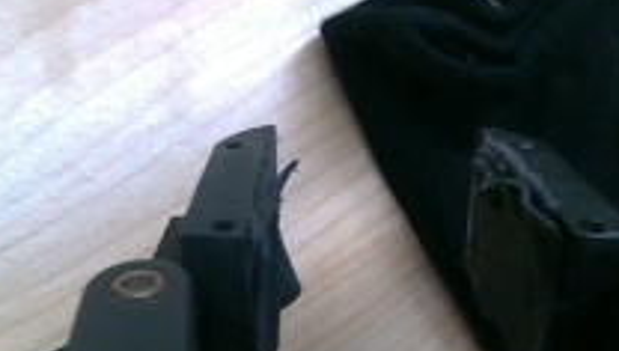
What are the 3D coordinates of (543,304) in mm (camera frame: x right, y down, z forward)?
(29, 16, 80)

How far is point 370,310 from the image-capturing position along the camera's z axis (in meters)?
0.14

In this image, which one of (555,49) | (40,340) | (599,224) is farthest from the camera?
(555,49)

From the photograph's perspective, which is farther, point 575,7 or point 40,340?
point 575,7

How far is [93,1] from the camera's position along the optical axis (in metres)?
0.13

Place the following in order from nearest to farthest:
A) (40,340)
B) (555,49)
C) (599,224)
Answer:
(599,224)
(40,340)
(555,49)

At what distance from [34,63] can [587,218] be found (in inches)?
4.02

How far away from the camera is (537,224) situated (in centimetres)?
8.1

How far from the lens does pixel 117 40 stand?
13.0cm

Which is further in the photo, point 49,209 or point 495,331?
point 495,331

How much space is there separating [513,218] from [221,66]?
7.2 cm

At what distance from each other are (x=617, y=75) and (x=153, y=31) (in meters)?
0.10

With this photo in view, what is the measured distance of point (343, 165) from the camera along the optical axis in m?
0.14

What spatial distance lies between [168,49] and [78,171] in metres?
0.03

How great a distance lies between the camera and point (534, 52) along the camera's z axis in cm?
13.4

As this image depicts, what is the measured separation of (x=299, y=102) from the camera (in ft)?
0.46

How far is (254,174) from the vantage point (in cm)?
9.1

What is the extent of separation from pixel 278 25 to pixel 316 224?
0.146ft

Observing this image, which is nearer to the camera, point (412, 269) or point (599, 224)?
point (599, 224)

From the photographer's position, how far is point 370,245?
0.14m

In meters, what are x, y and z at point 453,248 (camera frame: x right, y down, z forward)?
(0.031, 0.016, 0.139)

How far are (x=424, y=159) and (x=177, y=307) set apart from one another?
7.8 cm

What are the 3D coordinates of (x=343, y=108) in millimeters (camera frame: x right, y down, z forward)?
(8, -15, 143)
